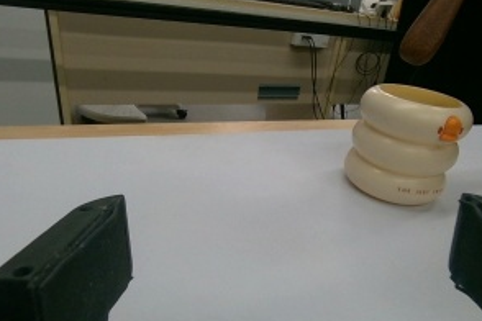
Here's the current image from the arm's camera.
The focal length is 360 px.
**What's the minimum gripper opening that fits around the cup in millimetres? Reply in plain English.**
The cup: about 99mm.

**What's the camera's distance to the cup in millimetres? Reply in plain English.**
Roughly 319mm from the viewpoint.

